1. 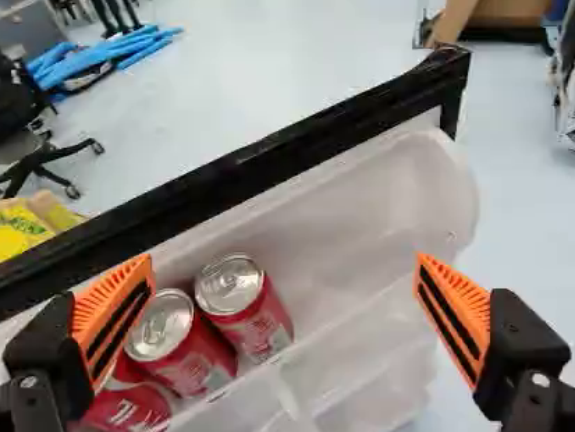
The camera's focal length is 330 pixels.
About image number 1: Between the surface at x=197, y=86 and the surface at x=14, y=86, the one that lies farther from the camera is the surface at x=197, y=86.
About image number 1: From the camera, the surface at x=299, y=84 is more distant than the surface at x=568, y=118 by 0.87 meters.
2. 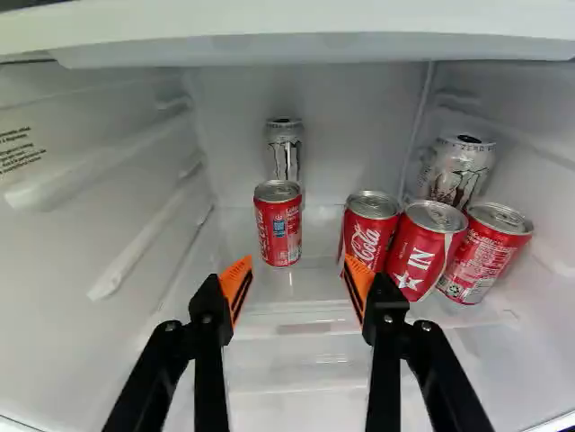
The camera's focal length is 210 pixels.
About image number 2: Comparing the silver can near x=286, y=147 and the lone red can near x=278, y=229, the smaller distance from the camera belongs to the lone red can.
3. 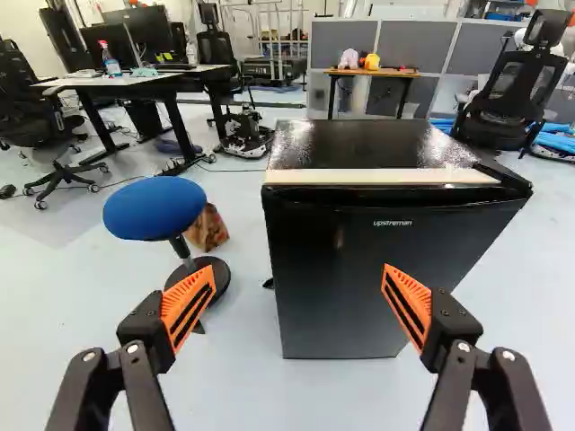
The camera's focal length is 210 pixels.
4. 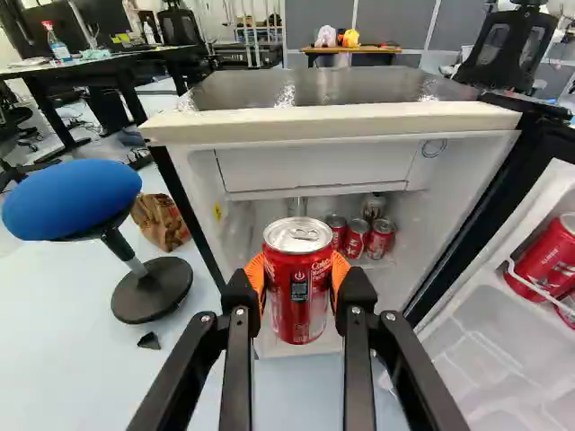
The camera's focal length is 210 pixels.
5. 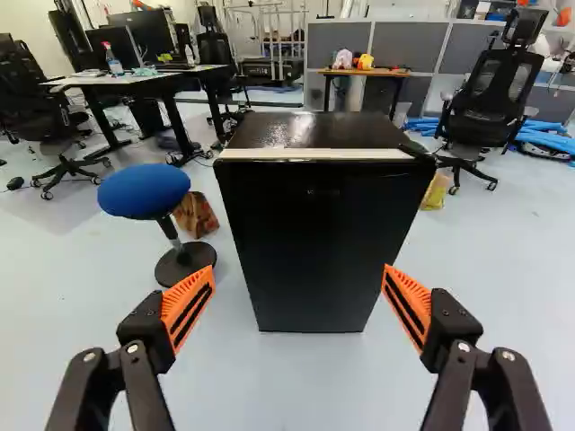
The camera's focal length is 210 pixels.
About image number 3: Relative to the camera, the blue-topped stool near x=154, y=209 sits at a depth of 0.66 meters.
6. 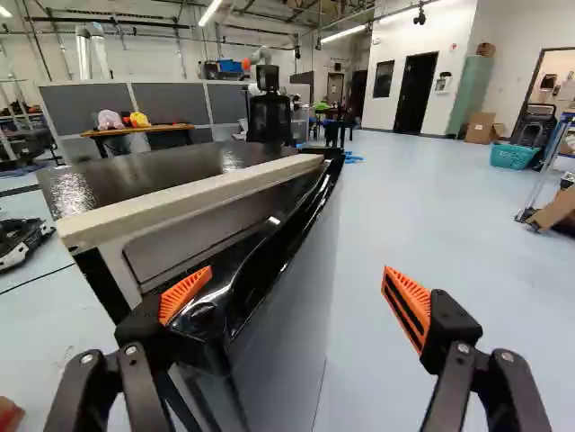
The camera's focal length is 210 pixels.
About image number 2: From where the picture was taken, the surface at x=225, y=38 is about 0.09 meters away.
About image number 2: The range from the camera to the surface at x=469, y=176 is 0.22 meters.
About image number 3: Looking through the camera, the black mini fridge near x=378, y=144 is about 0.50 meters away.
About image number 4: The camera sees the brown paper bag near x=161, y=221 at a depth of 1.03 meters.
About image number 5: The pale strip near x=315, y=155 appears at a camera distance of 0.47 meters.
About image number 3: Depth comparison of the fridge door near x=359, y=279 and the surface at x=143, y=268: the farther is the surface at x=143, y=268.
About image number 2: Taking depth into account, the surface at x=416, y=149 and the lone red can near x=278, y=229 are 0.29 meters apart.
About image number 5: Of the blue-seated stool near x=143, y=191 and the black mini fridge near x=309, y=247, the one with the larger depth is the blue-seated stool.
